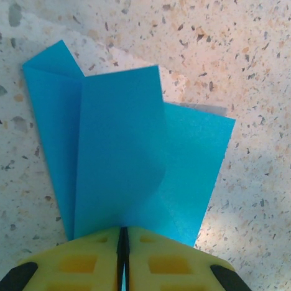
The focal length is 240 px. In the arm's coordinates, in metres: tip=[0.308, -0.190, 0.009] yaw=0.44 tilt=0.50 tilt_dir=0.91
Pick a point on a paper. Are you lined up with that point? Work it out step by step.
Paper: pixel (120, 149)
Going straight down, the gripper lands at: (121, 235)
Error right in the picture: about -0.002 m
Error up in the picture: about 0.036 m
Picture right, in the arm's axes = (cos(yaw), sin(yaw)) = (cos(0.44), sin(0.44)) = (0.905, 0.426)
Picture up, in the arm's axes = (-sin(yaw), cos(yaw)) = (-0.426, 0.905)
Move = error right * picture right + error up * picture up = -0.002 * (0.905, 0.426) + 0.036 * (-0.426, 0.905) = (-0.017, 0.032) m
Target = tip + move = (0.308, -0.190) + (-0.017, 0.032) = (0.291, -0.158) m
Length of the move = sqrt((-0.017)^2 + 0.032^2) = 0.036 m
Lined up (within 0.02 m)? 0.036 >= 0.02, so no
